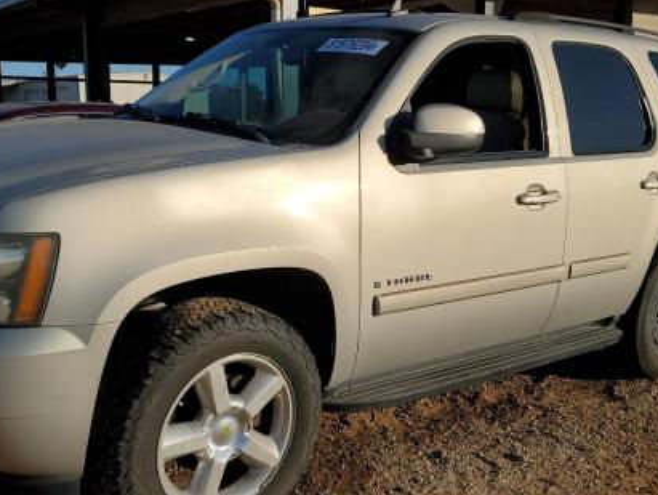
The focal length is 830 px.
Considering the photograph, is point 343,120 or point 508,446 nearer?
point 343,120

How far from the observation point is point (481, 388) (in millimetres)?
4671

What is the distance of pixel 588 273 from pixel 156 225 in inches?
93.0

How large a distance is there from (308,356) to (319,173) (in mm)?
661

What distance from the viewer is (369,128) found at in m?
3.21

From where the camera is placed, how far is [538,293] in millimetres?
3866

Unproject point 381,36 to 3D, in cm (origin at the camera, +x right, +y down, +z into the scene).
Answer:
(23, -91, 365)

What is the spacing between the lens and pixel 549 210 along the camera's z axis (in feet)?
12.5

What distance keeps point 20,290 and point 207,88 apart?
1804mm

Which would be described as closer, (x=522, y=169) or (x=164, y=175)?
(x=164, y=175)

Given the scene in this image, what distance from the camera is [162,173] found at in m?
2.67

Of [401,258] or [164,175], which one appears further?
[401,258]

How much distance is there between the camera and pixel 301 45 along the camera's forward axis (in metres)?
3.85

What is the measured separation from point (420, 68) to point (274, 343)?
1339 mm

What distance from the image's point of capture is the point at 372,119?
128 inches

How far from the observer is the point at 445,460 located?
12.2 feet

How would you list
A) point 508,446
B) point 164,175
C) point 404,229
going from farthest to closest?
1. point 508,446
2. point 404,229
3. point 164,175

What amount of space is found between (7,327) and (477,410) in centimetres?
268

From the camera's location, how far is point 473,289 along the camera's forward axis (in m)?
3.54

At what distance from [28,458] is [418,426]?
215 cm

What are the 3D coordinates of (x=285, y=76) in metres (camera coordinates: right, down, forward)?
(-0.20, -0.77, 3.80)

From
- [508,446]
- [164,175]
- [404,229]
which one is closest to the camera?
[164,175]

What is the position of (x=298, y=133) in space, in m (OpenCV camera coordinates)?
(-0.12, -0.45, 3.29)
